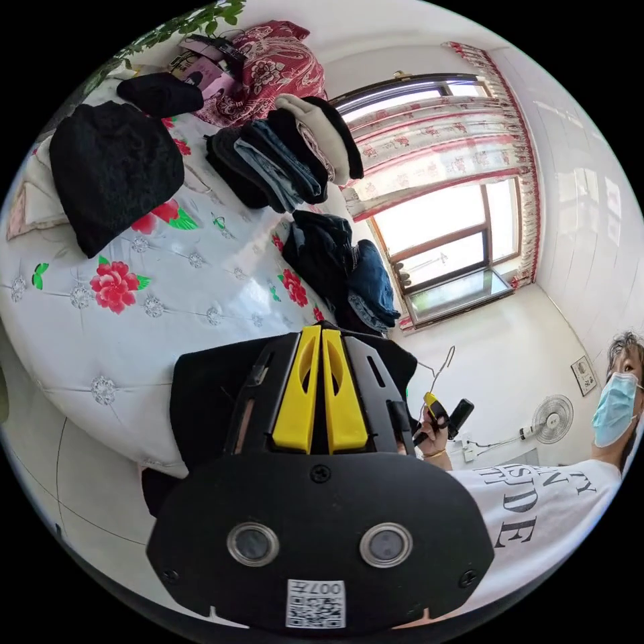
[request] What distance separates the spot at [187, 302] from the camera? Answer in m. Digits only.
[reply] 0.31
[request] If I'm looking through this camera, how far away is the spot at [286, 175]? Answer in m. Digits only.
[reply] 0.52
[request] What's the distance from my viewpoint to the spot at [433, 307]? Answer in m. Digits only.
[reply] 2.91
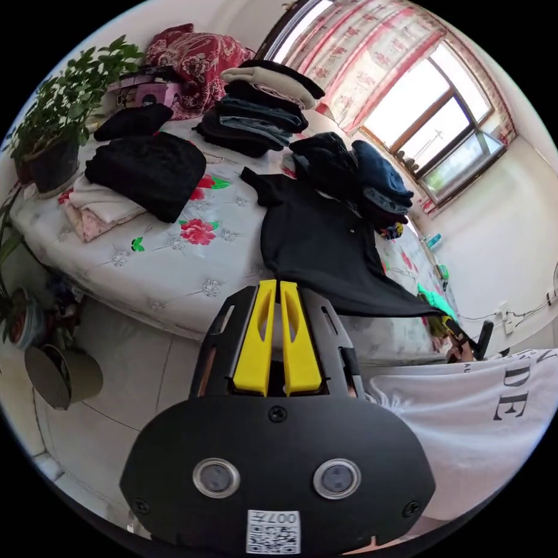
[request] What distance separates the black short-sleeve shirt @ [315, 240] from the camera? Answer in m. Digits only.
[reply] 0.58
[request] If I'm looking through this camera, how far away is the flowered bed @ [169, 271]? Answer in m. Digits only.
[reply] 0.32
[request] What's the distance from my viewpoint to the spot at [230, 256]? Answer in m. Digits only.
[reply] 0.41
